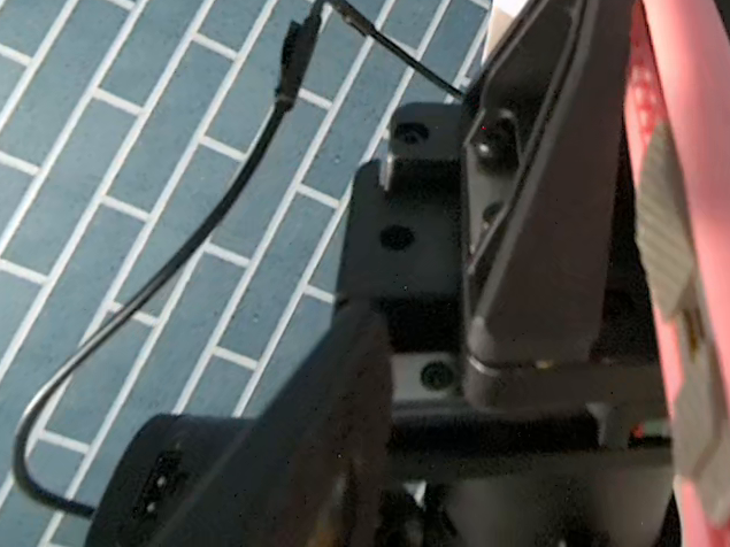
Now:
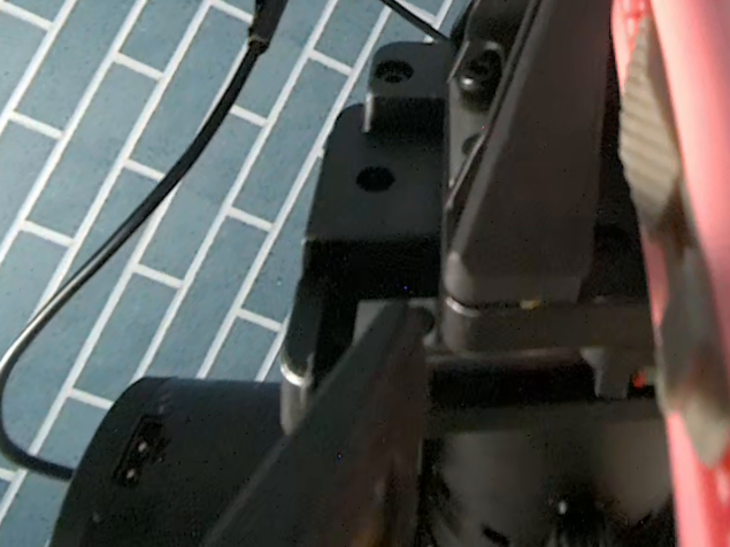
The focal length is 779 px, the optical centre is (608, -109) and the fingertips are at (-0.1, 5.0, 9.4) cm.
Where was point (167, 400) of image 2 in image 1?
[181, 437]
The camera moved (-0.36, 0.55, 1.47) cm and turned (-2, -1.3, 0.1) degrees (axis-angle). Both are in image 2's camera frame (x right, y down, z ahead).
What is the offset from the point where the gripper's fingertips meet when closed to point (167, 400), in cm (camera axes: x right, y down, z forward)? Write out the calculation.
Match in image 1: (181, 437)
Lens distortion: small, but non-square pixels can throw off triangulation
Depth by eye: about 17.6 cm
Right of the camera: about -10.1 cm
Down from the camera: about 10.8 cm
Offset = (right, down, depth) - fingertips = (-10.1, 10.8, 17.6) - (-0.1, 5.0, 9.4) = (-10.0, 5.8, 8.2) cm
Would the fingertips close on that exact spot? no
